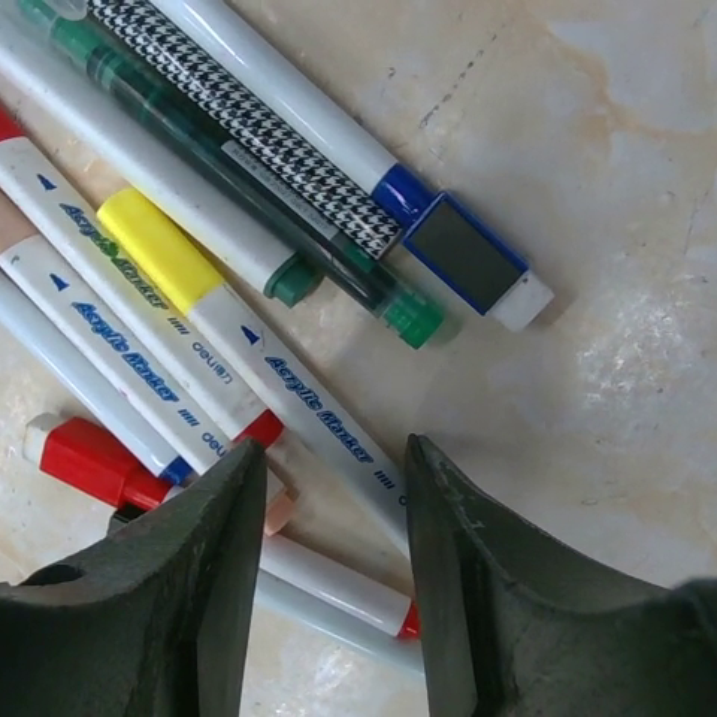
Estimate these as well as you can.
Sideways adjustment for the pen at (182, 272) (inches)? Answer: left: 1.3 inches
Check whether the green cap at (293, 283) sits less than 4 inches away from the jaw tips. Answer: yes
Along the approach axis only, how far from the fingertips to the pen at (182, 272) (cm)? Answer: 2.8 centimeters
